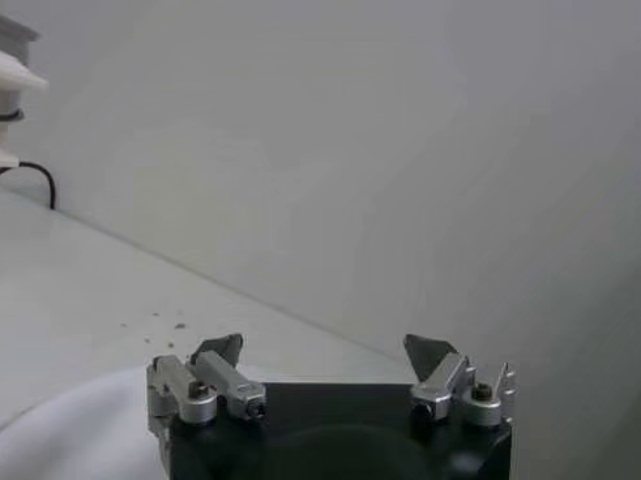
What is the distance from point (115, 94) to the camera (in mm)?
584

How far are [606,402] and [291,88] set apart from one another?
1.868 ft

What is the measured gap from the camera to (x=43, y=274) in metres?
0.424

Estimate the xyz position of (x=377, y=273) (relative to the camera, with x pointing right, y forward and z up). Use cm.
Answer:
(7.4, 56.8, -4.3)

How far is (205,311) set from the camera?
49.1 centimetres

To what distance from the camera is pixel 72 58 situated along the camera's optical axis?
23.17 inches

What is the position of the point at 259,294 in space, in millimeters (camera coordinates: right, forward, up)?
(-85, 591, -74)

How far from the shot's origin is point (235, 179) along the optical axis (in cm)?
57.5

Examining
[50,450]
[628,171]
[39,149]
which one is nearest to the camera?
[50,450]

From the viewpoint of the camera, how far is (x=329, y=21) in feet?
1.739

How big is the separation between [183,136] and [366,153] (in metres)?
0.246

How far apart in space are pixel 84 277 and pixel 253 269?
0.694 feet

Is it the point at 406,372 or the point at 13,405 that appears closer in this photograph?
the point at 13,405

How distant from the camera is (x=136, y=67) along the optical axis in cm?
57.9

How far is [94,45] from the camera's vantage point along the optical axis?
1.913 ft

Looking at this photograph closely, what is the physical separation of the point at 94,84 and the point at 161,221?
0.210m

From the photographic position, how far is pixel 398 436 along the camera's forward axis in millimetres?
140

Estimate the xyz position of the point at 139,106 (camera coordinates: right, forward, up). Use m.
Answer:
(-0.248, 0.582, 0.182)

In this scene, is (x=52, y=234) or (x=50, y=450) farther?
(x=52, y=234)

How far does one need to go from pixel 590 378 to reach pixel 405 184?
344mm

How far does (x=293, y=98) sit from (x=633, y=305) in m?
0.493

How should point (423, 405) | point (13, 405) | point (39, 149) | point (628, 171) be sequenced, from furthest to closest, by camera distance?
point (39, 149) → point (628, 171) → point (13, 405) → point (423, 405)
